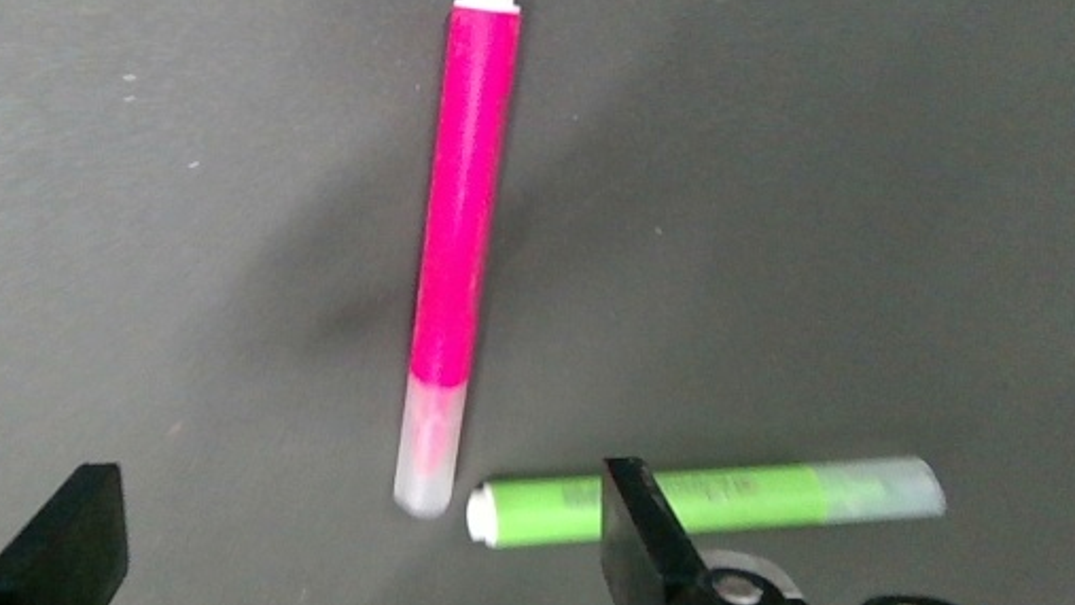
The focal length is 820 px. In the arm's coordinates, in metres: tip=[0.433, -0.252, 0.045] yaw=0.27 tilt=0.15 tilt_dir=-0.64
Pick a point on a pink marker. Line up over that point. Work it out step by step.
Pink marker: at (484, 20)
Going straight down, the gripper lands at: (359, 400)
Error right in the image: about 0.032 m
Error up in the image: about 0.096 m
Image right, in the arm's axes = (cos(yaw), sin(yaw)) = (cos(0.27), sin(0.27)) = (0.964, 0.267)
Image up, in the arm's axes = (-sin(yaw), cos(yaw)) = (-0.267, 0.964)
Move = error right * image right + error up * image up = 0.032 * (0.964, 0.267) + 0.096 * (-0.267, 0.964) = (0.005, 0.101) m
New position = tip + move = (0.433, -0.252) + (0.005, 0.101) = (0.438, -0.151) m
Distance to move = sqrt(0.005^2 + 0.101^2) = 0.101 m
Lined up before the move (within 0.02 m)? 0.101 >= 0.02, so no
